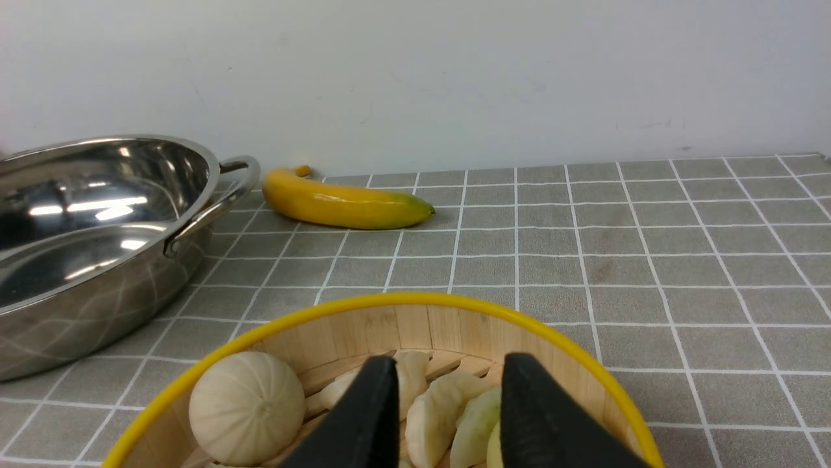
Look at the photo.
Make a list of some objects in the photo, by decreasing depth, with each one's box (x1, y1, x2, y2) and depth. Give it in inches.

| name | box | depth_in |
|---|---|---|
| metal bowl | [0, 136, 260, 381] | 21.1 |
| yellow banana | [262, 165, 435, 229] | 20.6 |
| wooden bowl | [103, 292, 664, 468] | 13.1 |
| pale green vegetable piece | [450, 387, 501, 468] | 10.9 |
| pale green vegetable piece | [405, 370, 491, 468] | 10.6 |
| beige round vegetable | [189, 352, 306, 466] | 10.5 |

